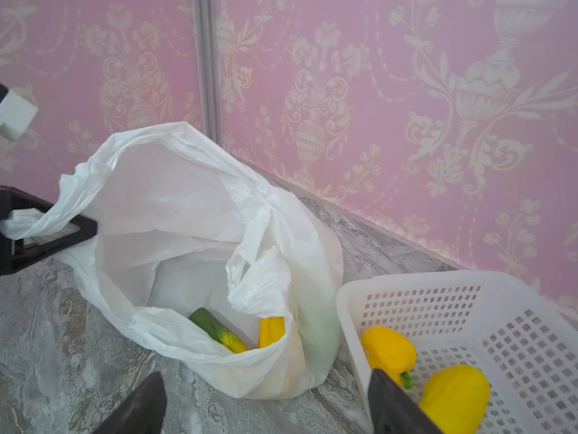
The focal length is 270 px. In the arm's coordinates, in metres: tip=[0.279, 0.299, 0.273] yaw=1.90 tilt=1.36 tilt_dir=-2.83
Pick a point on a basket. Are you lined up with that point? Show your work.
Basket: pixel (563, 421)
Spot straight below the gripper: below the picture
Gap right in the picture ~ 0.345 m
Gap up in the picture ~ 0.061 m
Picture right, in the arm's axes = (cos(yaw), sin(yaw)) = (cos(1.90), sin(1.90)) = (-0.323, 0.946)
Picture up, in the arm's axes = (-sin(yaw), cos(yaw)) = (-0.946, -0.323)
Move = gap right * picture right + gap up * picture up = 0.345 * (-0.323, 0.946) + 0.061 * (-0.946, -0.323) = (-0.169, 0.307) m
Goal = tip + move = (0.279, 0.299) + (-0.169, 0.307) = (0.110, 0.606) m
Length of the move = sqrt((-0.169)**2 + 0.307**2) = 0.350 m
Lined up (within 0.02 m)? 0.350 >= 0.02, so no
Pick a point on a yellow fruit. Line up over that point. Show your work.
Yellow fruit: pixel (457, 391)
Spot straight below the gripper: below the picture
Gap right in the picture ~ 0.225 m
Gap up in the picture ~ 0.081 m
Picture right, in the arm's axes = (cos(yaw), sin(yaw)) = (cos(1.90), sin(1.90)) = (-0.323, 0.946)
Picture up, in the arm's axes = (-sin(yaw), cos(yaw)) = (-0.946, -0.323)
Move = gap right * picture right + gap up * picture up = 0.225 * (-0.323, 0.946) + 0.081 * (-0.946, -0.323) = (-0.149, 0.187) m
Goal = tip + move = (0.279, 0.299) + (-0.149, 0.187) = (0.130, 0.486) m
Length of the move = sqrt((-0.149)**2 + 0.187**2) = 0.239 m
Lined up to begin with (within 0.02 m)? 0.239 >= 0.02, so no
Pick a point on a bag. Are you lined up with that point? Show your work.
Bag: pixel (206, 237)
Spot straight below the gripper: below the picture
Gap right in the picture ~ -0.077 m
Gap up in the picture ~ 0.273 m
Picture right, in the arm's axes = (cos(yaw), sin(yaw)) = (cos(1.90), sin(1.90)) = (-0.323, 0.946)
Picture up, in the arm's axes = (-sin(yaw), cos(yaw)) = (-0.946, -0.323)
Move = gap right * picture right + gap up * picture up = -0.077 * (-0.323, 0.946) + 0.273 * (-0.946, -0.323) = (-0.233, -0.161) m
Goal = tip + move = (0.279, 0.299) + (-0.233, -0.161) = (0.046, 0.138) m
Length of the move = sqrt((-0.233)**2 + (-0.161)**2) = 0.283 m
Lined up (within 0.02 m)? 0.283 >= 0.02, so no
